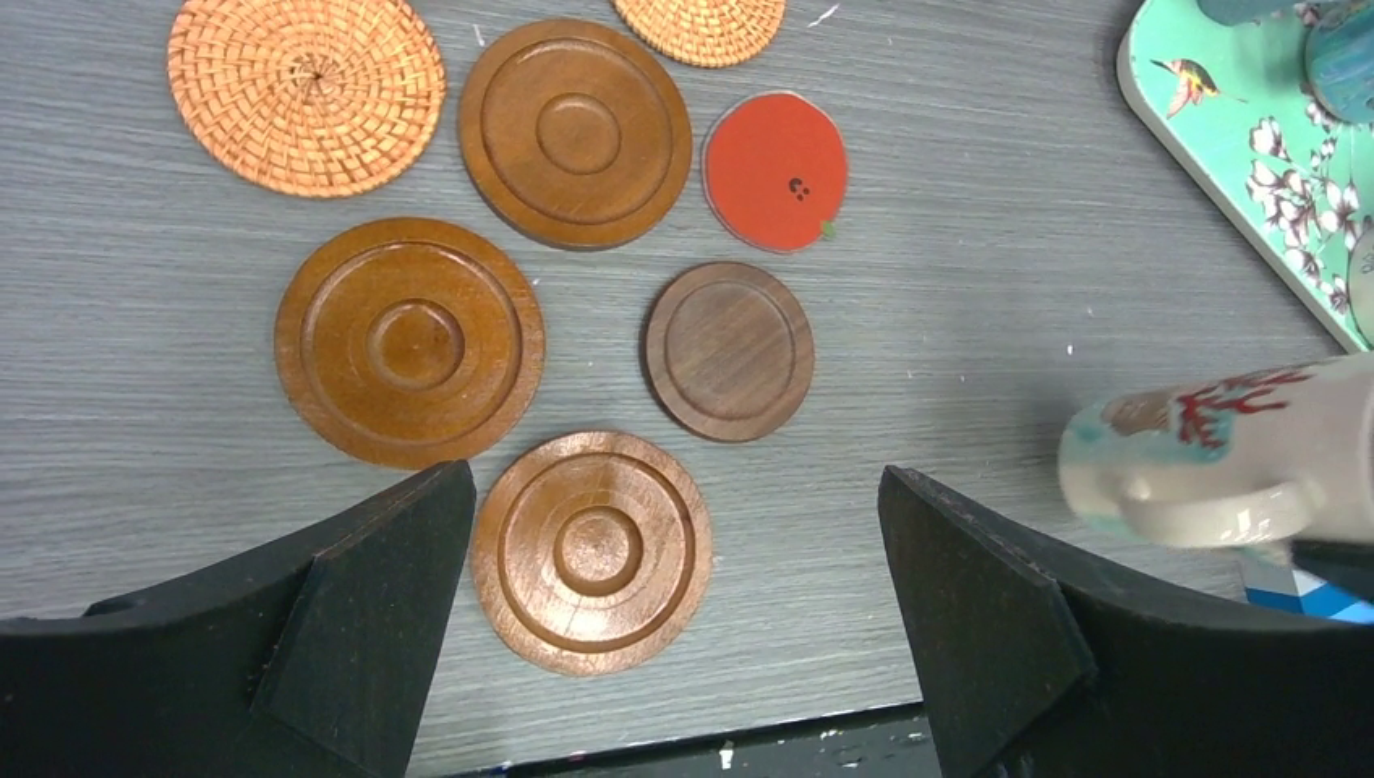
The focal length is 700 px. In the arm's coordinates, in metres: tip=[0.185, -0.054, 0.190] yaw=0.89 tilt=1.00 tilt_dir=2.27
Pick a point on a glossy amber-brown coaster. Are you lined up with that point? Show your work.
Glossy amber-brown coaster: at (593, 519)
Where the gripper would land if lowered straight down: (565, 469)
Error right in the picture ≈ 0.013 m
Error up in the picture ≈ -0.023 m
Picture right, in the arm's axes = (cos(yaw), sin(yaw)) = (cos(0.89), sin(0.89)) = (0.629, 0.777)
Picture up, in the arm's axes = (-sin(yaw), cos(yaw)) = (-0.777, 0.629)
Move = error right × picture right + error up × picture up = 0.013 × (0.629, 0.777) + (-0.023) × (-0.777, 0.629) = (0.026, -0.004) m
Target = tip + move = (0.185, -0.054) + (0.026, -0.004) = (0.211, -0.058) m
Distance to move = √(0.026² + (-0.004)²) = 0.026 m
Lined up (within 0.02 m)? 0.026 ≥ 0.02, so no
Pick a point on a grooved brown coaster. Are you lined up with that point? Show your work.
Grooved brown coaster: at (574, 125)
Where the gripper would land if lowered straight down: (565, 469)
Error right in the picture ≈ 0.000 m
Error up in the picture ≈ 0.162 m
Picture right, in the arm's axes = (cos(yaw), sin(yaw)) = (cos(0.89), sin(0.89)) = (0.629, 0.777)
Picture up, in the arm's axes = (-sin(yaw), cos(yaw)) = (-0.777, 0.629)
Move = error right × picture right + error up × picture up = 0.000 × (0.629, 0.777) + 0.162 × (-0.777, 0.629) = (-0.126, 0.102) m
Target = tip + move = (0.185, -0.054) + (-0.126, 0.102) = (0.059, 0.048) m
Distance to move = √((-0.126)² + 0.102²) = 0.162 m
Lined up (within 0.02 m)? 0.162 ≥ 0.02, so no
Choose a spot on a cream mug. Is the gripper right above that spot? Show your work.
Cream mug: at (1219, 462)
Where the gripper would land if lowered straight down: (565, 469)
Error right in the picture ≈ 0.248 m
Error up in the picture ≈ 0.004 m
Picture right, in the arm's axes = (cos(yaw), sin(yaw)) = (cos(0.89), sin(0.89)) = (0.629, 0.777)
Picture up, in the arm's axes = (-sin(yaw), cos(yaw)) = (-0.777, 0.629)
Move = error right × picture right + error up × picture up = 0.248 × (0.629, 0.777) + 0.004 × (-0.777, 0.629) = (0.153, 0.195) m
Target = tip + move = (0.185, -0.054) + (0.153, 0.195) = (0.338, 0.141) m
Distance to move = √(0.153² + 0.195²) = 0.248 m
Lined up (within 0.02 m)? 0.248 ≥ 0.02, so no
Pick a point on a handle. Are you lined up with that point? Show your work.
Handle: at (1261, 517)
Where the gripper would land if lowered straight down: (565, 469)
Error right in the picture ≈ 0.234 m
Error up in the picture ≈ -0.016 m
Picture right, in the arm's axes = (cos(yaw), sin(yaw)) = (cos(0.89), sin(0.89)) = (0.629, 0.777)
Picture up, in the arm's axes = (-sin(yaw), cos(yaw)) = (-0.777, 0.629)
Move = error right × picture right + error up × picture up = 0.234 × (0.629, 0.777) + (-0.016) × (-0.777, 0.629) = (0.160, 0.172) m
Target = tip + move = (0.185, -0.054) + (0.160, 0.172) = (0.345, 0.118) m
Distance to move = √(0.160² + 0.172²) = 0.235 m
Lined up (within 0.02 m)? 0.235 ≥ 0.02, so no
